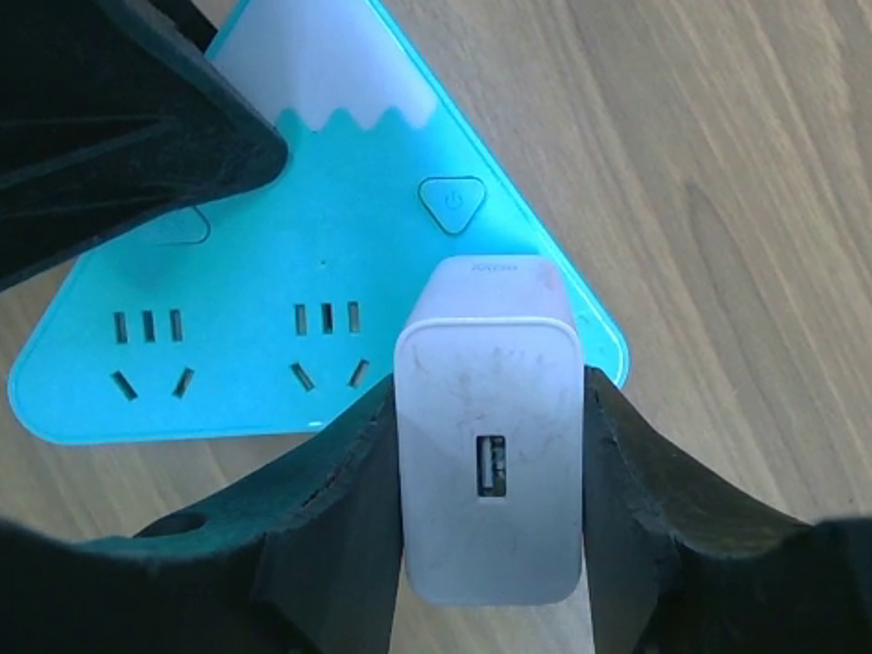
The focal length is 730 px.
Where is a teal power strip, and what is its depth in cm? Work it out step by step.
Pixel: (244, 314)
Opposite edges: (74, 442), (481, 144)
Apparent size = sqrt((481 - 74)^2 + (442 - 144)^2) = 504 px
Actual size ≈ 12.0 cm
Depth = focal length * actual size / apparent size = 730 * 12.0 / 504 = 17.4 cm
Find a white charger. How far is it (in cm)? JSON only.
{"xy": [486, 351], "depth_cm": 12.1}
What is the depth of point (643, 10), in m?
0.227
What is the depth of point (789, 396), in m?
0.225
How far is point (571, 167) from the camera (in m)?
0.222
